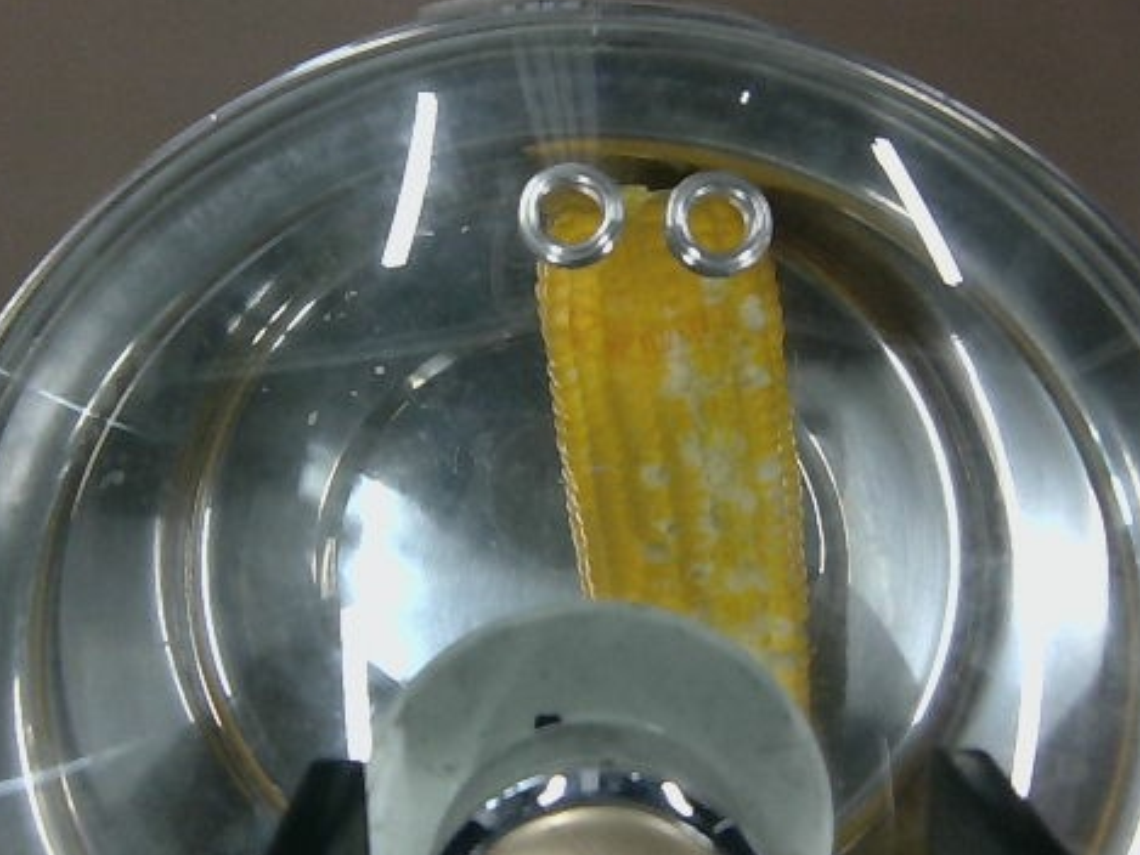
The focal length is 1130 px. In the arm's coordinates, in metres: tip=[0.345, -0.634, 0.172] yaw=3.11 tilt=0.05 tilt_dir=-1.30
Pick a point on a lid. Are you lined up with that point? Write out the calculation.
Lid: pixel (244, 467)
Going straight down, the gripper lands at: (642, 795)
Offset right in the picture ≈ -0.091 m
Offset up in the picture ≈ 0.032 m
Picture right, in the arm's axes = (cos(yaw), sin(yaw)) = (cos(3.11), sin(3.11)) = (-1.000, 0.032)
Picture up, in the arm's axes = (-sin(yaw), cos(yaw)) = (-0.032, -1.000)
Move = offset right × picture right + offset up × picture up = -0.091 × (-1.000, 0.032) + 0.032 × (-0.032, -1.000) = (0.090, -0.035) m
Goal = tip + move = (0.345, -0.634) + (0.090, -0.035) = (0.435, -0.669) m
Length of the move = √(0.090² + (-0.035)²) = 0.097 m
Lined up (within 0.02 m)? 0.097 ≥ 0.02, so no
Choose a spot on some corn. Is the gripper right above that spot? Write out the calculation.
Corn: pixel (664, 353)
Going straight down, the gripper lands at: (642, 795)
Offset right in the picture ≈ 0.009 m
Offset up in the picture ≈ 0.059 m
Picture right, in the arm's axes = (cos(yaw), sin(yaw)) = (cos(3.11), sin(3.11)) = (-1.000, 0.032)
Picture up, in the arm's axes = (-sin(yaw), cos(yaw)) = (-0.032, -1.000)
Move = offset right × picture right + offset up × picture up = 0.009 × (-1.000, 0.032) + 0.059 × (-0.032, -1.000) = (-0.011, -0.059) m
Goal = tip + move = (0.345, -0.634) + (-0.011, -0.059) = (0.334, -0.693) m
Length of the move = √((-0.011)² + (-0.059)²) = 0.060 m
Lined up (within 0.02 m)? 0.060 ≥ 0.02, so no
